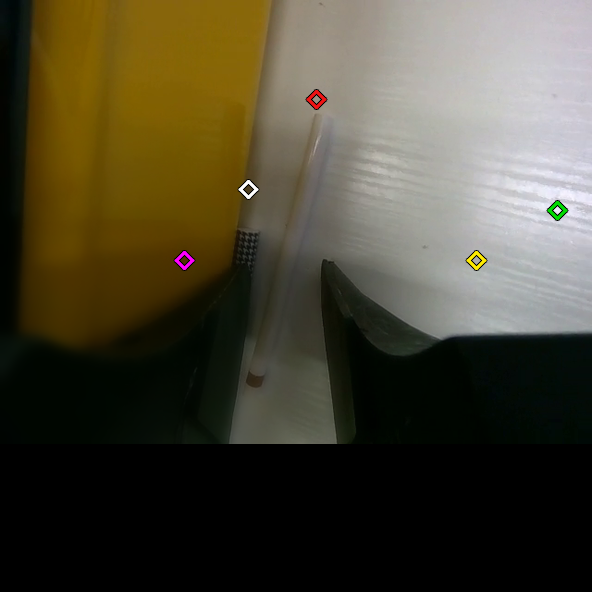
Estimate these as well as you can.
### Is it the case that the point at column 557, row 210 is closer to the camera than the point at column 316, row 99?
yes

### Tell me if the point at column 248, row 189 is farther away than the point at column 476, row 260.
yes

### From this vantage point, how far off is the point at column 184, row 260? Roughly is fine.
around 12 centimetres

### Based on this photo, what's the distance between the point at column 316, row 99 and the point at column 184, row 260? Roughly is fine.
around 8 centimetres

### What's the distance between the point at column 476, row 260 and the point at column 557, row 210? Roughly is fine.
around 3 centimetres

